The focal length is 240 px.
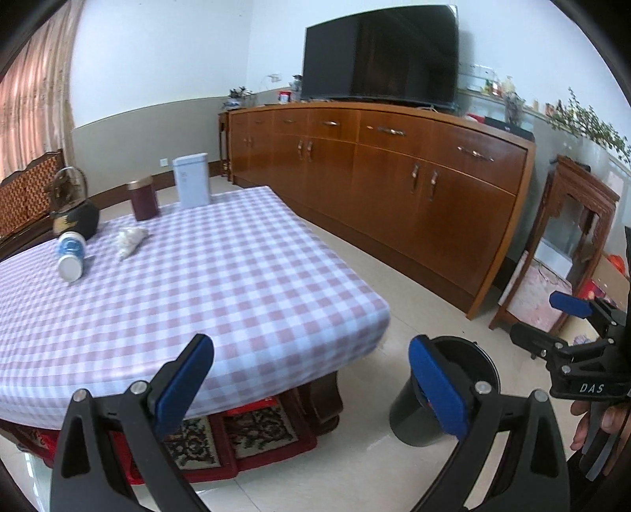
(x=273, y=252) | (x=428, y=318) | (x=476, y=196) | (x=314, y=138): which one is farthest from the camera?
(x=314, y=138)

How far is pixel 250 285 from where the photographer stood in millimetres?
299

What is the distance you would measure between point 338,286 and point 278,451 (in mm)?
390

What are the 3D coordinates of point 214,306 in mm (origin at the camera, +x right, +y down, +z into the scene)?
(-109, 44, 264)

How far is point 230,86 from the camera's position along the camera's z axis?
2063 millimetres

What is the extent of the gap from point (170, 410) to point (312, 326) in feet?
0.629

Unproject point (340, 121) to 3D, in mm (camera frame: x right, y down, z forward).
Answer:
(161, -738, 1042)

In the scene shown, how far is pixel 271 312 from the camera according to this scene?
0.261 meters

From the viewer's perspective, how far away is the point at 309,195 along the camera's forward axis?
1.437m

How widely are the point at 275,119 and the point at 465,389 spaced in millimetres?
1742

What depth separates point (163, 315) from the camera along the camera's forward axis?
24.5 centimetres

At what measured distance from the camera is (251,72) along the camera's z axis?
6.609 ft

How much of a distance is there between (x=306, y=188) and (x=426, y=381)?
1.454 meters

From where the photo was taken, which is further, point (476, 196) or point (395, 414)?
point (476, 196)

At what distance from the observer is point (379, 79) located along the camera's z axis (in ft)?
3.283

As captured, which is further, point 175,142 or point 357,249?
point 175,142

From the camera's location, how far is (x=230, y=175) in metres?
2.249

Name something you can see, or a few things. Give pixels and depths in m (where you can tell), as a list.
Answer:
- tipped paper cup [71, 256]
- crumpled tissue [132, 240]: 0.348 m
- checked worktop [244, 275]: 0.314 m
